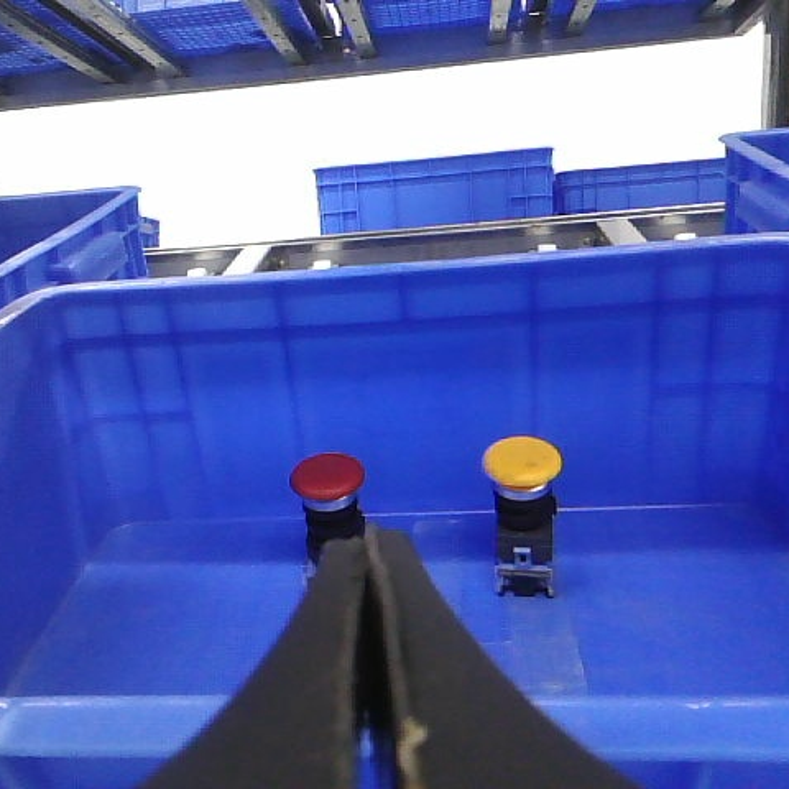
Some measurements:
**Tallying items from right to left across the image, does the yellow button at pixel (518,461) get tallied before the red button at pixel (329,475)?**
Yes

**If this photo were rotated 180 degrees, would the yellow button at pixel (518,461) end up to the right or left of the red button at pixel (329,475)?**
Left

